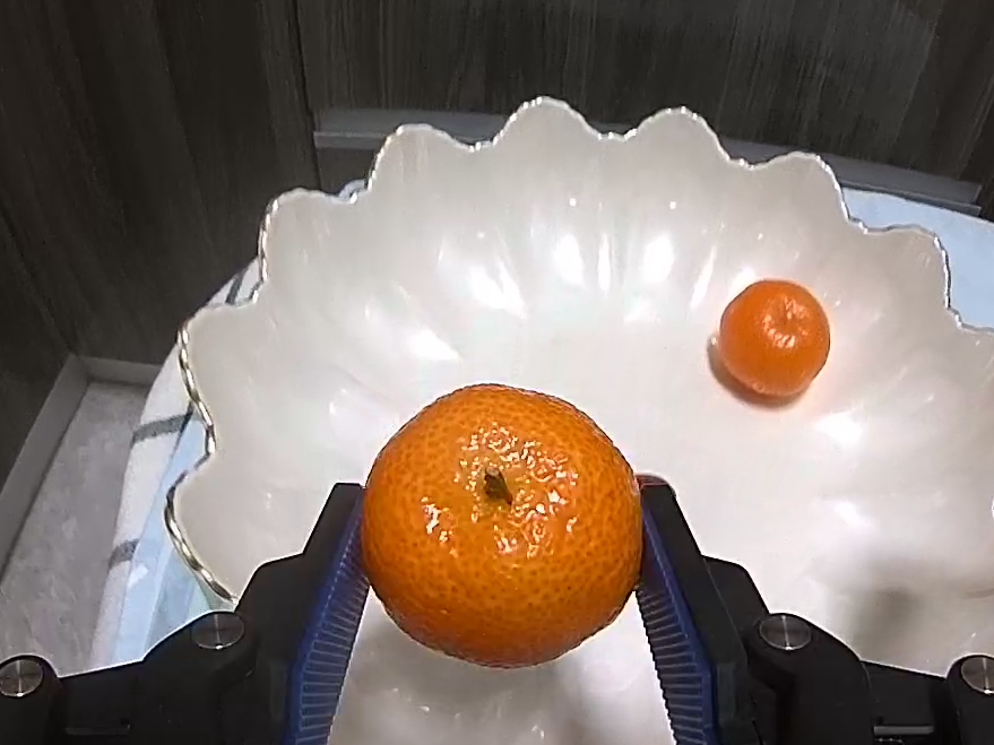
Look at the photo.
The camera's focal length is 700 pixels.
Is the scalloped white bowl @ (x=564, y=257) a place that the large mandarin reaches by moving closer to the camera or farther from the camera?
Farther.
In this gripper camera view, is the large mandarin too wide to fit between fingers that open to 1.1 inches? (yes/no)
Yes.
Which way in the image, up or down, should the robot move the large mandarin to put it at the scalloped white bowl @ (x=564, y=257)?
Up.
